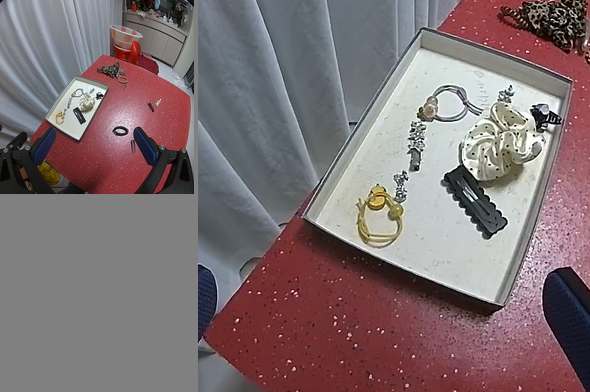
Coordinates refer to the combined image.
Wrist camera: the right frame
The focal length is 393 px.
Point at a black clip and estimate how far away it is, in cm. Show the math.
Pixel: (476, 206)
Opposite edges: (451, 170), (499, 231)
Apparent span = sqrt((499 - 451)**2 + (231 - 170)**2) = 78 px
Physical span ~ 7.9 cm
Depth = focal length * physical span / apparent span = 393 * 7.9 / 78 = 39.8 cm
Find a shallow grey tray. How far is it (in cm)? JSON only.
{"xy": [518, 248], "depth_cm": 36.2}
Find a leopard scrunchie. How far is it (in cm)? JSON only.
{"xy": [554, 16], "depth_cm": 49.0}
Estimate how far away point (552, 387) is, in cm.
29.4
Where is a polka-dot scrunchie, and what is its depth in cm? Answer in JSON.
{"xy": [503, 140], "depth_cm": 37.7}
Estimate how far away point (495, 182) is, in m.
0.401
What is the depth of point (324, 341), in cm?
33.3
